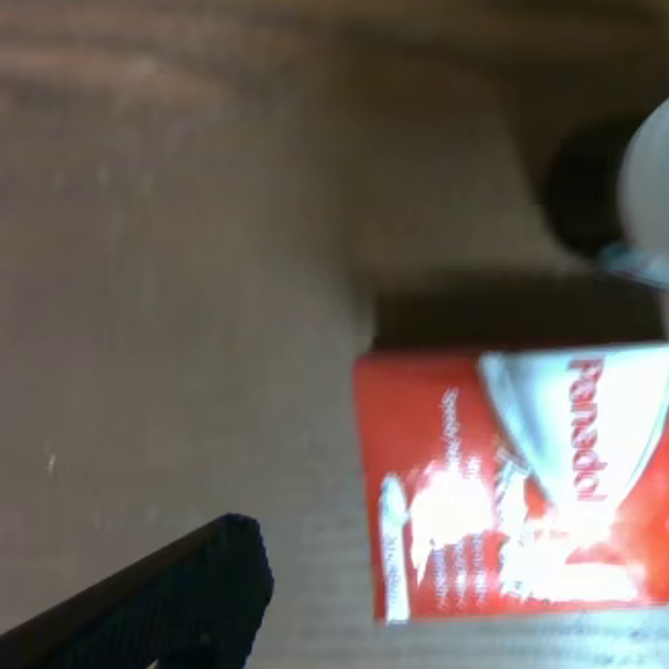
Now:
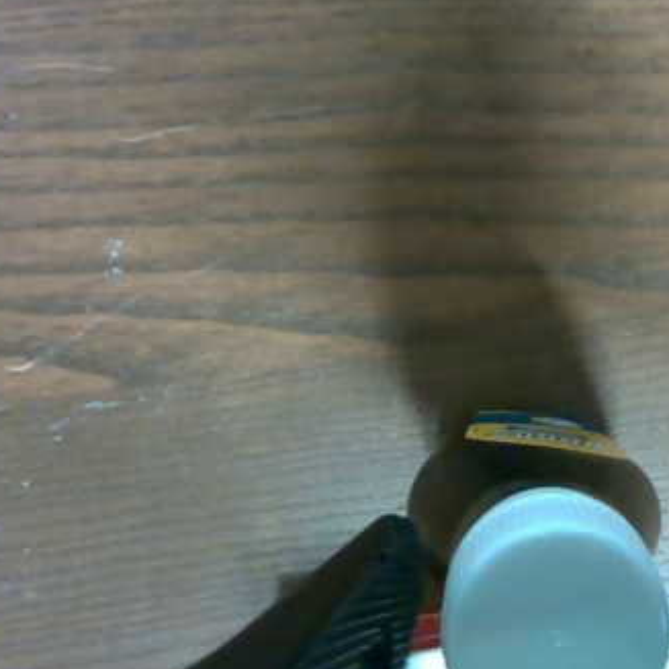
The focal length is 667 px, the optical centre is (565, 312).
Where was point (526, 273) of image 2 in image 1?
[643, 20]
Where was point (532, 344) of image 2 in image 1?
[643, 94]
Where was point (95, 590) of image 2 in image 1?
[210, 290]
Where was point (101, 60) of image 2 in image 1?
out of view
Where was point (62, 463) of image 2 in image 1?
[181, 165]
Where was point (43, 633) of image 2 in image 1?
[164, 324]
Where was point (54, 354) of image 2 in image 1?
[175, 59]
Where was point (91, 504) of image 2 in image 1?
[208, 208]
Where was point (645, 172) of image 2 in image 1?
out of view
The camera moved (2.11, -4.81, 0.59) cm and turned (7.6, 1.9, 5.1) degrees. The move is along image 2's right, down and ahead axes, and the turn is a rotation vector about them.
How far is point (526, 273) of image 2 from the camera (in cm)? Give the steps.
In image 1: (643, 20)
Lens distortion: small
With the camera's turn undone = (643, 20) rotated by (-7.6, -1.9, -5.1) degrees = (596, 116)
Shift in y = 116 - 273 = -157 px
Pixels from centre = 116 - 312 = -196 px
Depth = (focal length · move down - pixels from centre · move ahead) / shift = (667 · (-4.81) - (-196) · 0.59) / (-157) = (-3208.27 - (-115.64)) / (-157) = -3092.63 / (-157) = 19.7 cm
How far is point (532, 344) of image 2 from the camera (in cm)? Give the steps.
In image 1: (643, 94)
Lens distortion: small
With the camera's turn undone = (643, 94) rotated by (-7.6, -1.9, -5.1) degrees = (603, 184)
Shift in y = 184 - 344 = -160 px
Pixels from centre = 184 - 312 = -128 px
Depth = (focal length · move down - pixels from centre · move ahead) / shift = (667 · (-4.81) - (-128) · 0.59) / (-160) = (-3208.27 - (-75.52)) / (-160) = -3132.75 / (-160) = 19.6 cm
